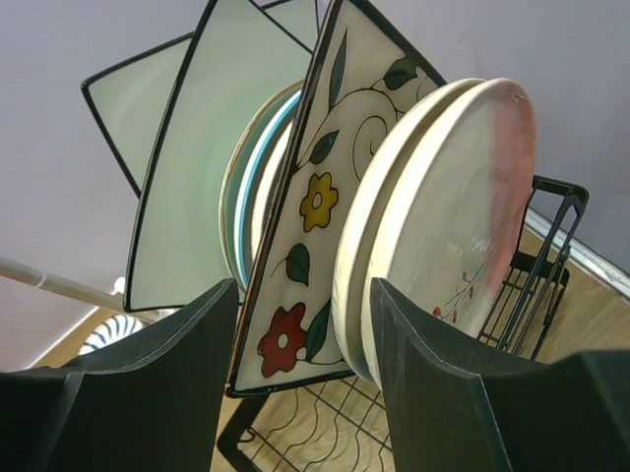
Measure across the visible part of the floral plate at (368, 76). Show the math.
Physical size ≈ 21.1 cm
Edges: (276, 390), (392, 25)
Size in pixels = √((392 - 276)² + (390 - 25)²) = 383 px
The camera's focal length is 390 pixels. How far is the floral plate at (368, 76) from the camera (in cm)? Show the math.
Distance = focal length × physical size / size in pixels = 390 × 21.1 / 383 = 21.5 cm
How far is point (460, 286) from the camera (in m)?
0.267
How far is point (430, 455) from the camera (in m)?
0.073
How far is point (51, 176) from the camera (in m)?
0.633
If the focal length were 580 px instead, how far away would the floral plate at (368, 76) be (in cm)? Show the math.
Distance = focal length × physical size / size in pixels = 580 × 21.1 / 383 = 32.0 cm
